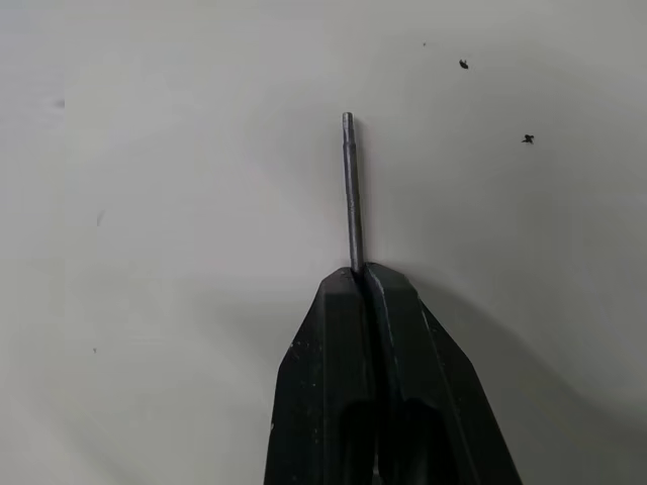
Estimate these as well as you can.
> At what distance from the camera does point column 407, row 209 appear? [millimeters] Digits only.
104
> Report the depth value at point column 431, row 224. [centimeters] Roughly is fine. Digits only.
10
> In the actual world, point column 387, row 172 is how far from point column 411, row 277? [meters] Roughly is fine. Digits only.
0.03
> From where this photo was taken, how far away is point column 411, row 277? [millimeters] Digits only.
104
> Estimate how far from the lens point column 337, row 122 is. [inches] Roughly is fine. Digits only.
4
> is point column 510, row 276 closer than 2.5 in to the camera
No
